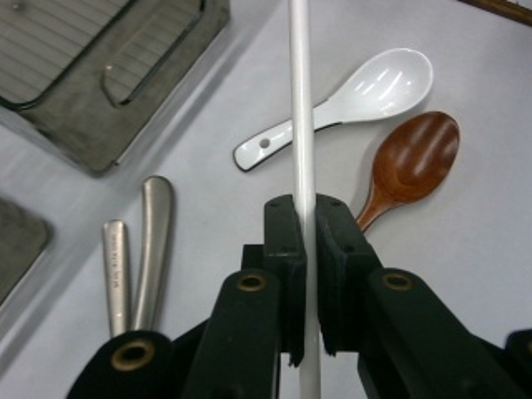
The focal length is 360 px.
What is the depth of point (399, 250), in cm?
20.9
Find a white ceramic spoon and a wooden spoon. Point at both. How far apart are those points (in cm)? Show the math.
White ceramic spoon: at (386, 87), depth ~ 22.7 cm
Wooden spoon: at (413, 162), depth ~ 20.6 cm
Offset across the image ~ 5.0 cm
Depth offset = 22.7 - 20.6 = 2.1 cm
Distance = sqrt(offset across the image**2 + depth offset**2) = sqrt(5.0**2 + 2.1**2) = 5.4 cm
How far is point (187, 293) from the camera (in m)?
0.20
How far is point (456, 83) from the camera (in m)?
0.25
